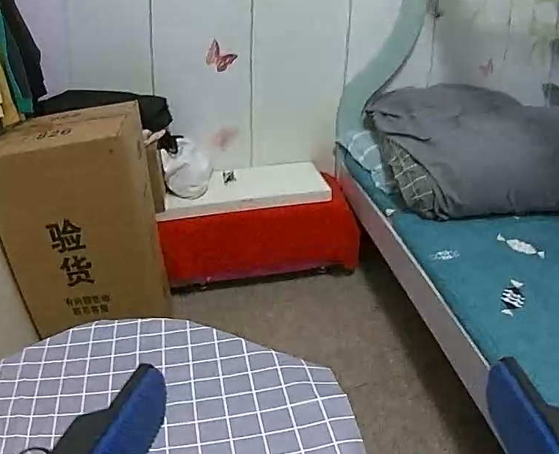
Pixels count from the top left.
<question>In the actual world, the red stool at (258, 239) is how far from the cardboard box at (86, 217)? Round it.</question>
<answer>0.7 m</answer>
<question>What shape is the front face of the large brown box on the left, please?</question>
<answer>Rectangular</answer>
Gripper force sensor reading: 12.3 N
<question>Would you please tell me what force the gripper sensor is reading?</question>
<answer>The gripper force sensor is reading 12.3 N.</answer>
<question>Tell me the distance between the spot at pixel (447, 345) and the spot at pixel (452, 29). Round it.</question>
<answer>1.4 m</answer>
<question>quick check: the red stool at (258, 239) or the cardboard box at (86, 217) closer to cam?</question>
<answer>the cardboard box</answer>
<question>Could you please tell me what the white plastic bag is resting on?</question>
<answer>The white plastic bag is resting on the white top of the red bench-like piece.</answer>
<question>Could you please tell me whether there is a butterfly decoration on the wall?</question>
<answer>Yes, there is a butterfly decoration on the wall.</answer>
